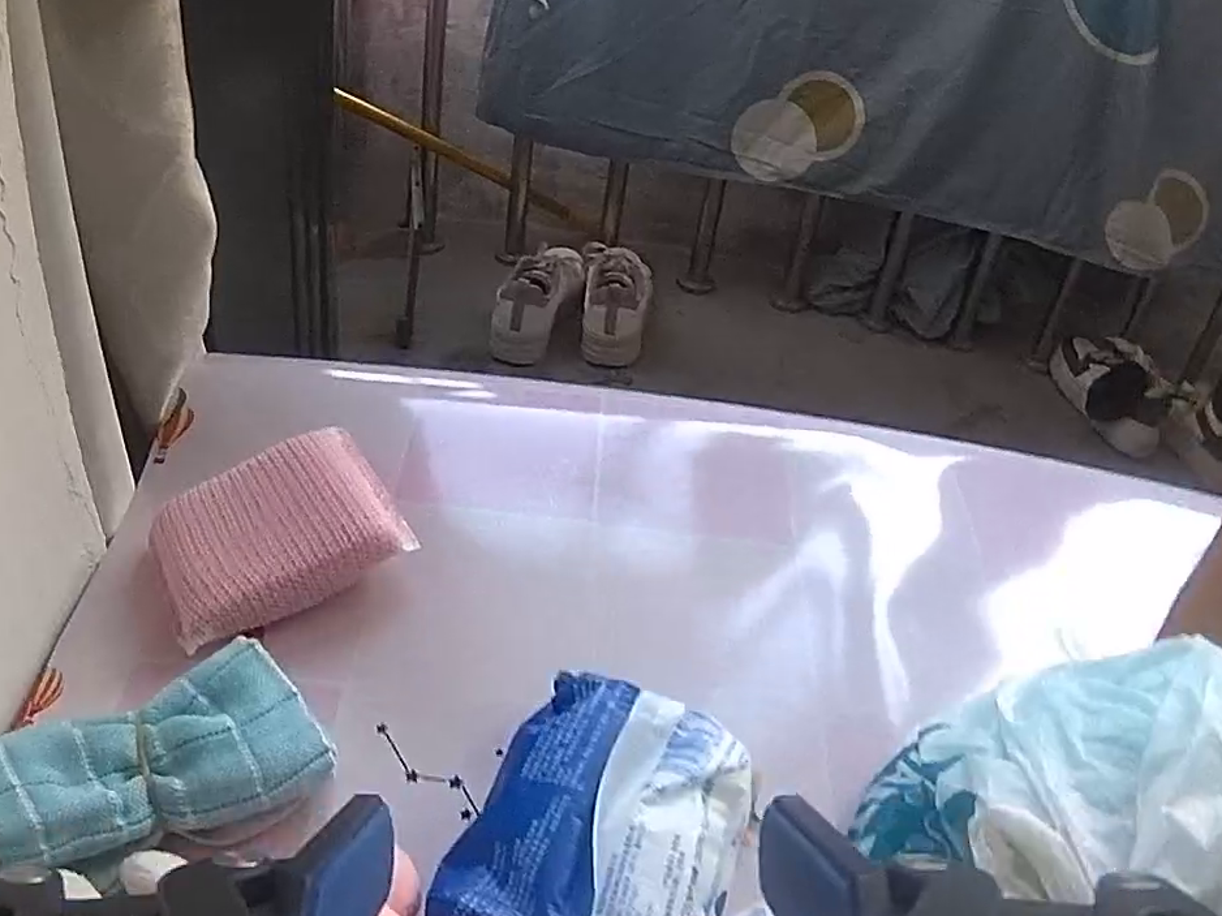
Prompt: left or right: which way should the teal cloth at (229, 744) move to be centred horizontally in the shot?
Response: Right

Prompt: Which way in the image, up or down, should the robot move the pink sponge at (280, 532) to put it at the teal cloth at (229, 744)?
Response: Down

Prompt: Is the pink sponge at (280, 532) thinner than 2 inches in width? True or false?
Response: False

